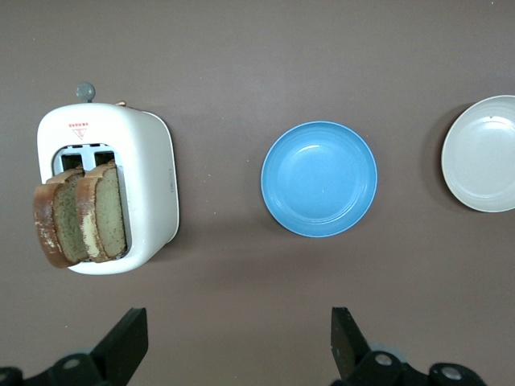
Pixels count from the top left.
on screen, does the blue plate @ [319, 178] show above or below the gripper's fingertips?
above
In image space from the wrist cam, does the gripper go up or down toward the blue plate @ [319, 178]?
up
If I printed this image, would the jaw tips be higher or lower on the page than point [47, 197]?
lower
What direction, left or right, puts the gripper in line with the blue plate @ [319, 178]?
right
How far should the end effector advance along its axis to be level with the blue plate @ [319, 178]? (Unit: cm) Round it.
39 cm
